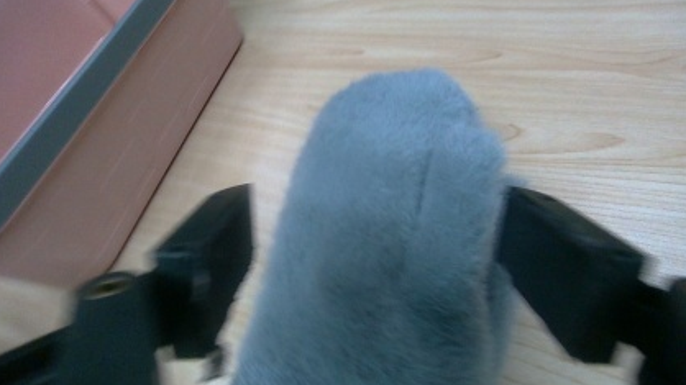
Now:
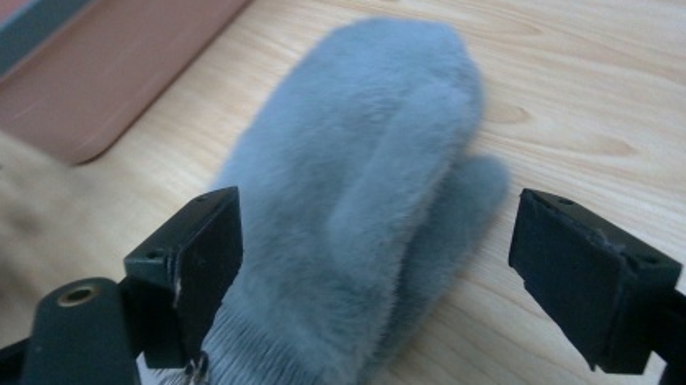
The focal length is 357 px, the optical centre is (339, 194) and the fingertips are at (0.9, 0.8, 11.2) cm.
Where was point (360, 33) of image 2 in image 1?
[364, 94]
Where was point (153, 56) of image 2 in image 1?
[144, 156]
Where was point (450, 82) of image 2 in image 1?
[464, 122]
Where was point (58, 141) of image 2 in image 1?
[66, 267]
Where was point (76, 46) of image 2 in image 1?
[74, 166]
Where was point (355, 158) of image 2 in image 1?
[407, 212]
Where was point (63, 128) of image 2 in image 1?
[70, 252]
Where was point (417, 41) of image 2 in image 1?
[420, 91]
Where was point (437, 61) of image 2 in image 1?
[446, 105]
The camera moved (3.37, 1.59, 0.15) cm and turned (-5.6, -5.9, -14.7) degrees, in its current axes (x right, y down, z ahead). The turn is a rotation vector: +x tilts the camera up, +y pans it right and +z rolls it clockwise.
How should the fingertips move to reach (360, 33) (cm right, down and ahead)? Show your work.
Same point in image 1: (364, 94)
Lens distortion: small
With the camera's turn undone = (364, 94) rotated by (5.6, 5.9, 14.7) degrees = (433, 69)
Disparity in x = 433 - 360 = 73 px
Pixels from centre = 433 - 339 = 94 px
Depth = (focal length × move right - pixels from centre × move ahead) / disparity = (357 × 3.37 - 94 × 0.15) / 73 = (1203.09 - 14.1) / 73 = 1188.99 / 73 = 16.3 cm
Right of the camera = (x - centre x) × depth / focal length = (360 - 339) × 16.3 / 357 = 1.0 cm
Down from the camera = (y - centre y) × depth / focal length = (33 - 194) × 16.3 / 357 = -7.4 cm
From the fingertips = (right, down, depth) - fingertips = (1.0, -7.4, 16.3) - (0.9, 0.8, 11.2) = (0.1, -8.2, 5.1) cm
Would closing now pinch that exact spot? no
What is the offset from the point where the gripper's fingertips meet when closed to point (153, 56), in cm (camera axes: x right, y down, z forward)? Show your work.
Same point in image 1: (144, 156)
Lens distortion: small
With the camera's turn undone = (144, 156) rotated by (5.6, 5.9, 14.7) degrees = (205, 80)
Disparity in x = 205 - 153 = 52 px
Pixels from centre = 205 - 339 = -134 px
Depth = (focal length × move right - pixels from centre × move ahead) / disparity = (357 × 3.37 - (-134) × 0.15) / 52 = (1203.09 - (-20.1)) / 52 = 1223.19 / 52 = 23.5 cm
Right of the camera ≈ -12.4 cm
Down from the camera ≈ -9.2 cm
From the fingertips = (right, down, depth) - fingertips = (-12.4, -9.2, 23.5) - (0.9, 0.8, 11.2) = (-13.3, -10.0, 12.3) cm
Would closing now pinch that exact spot? no
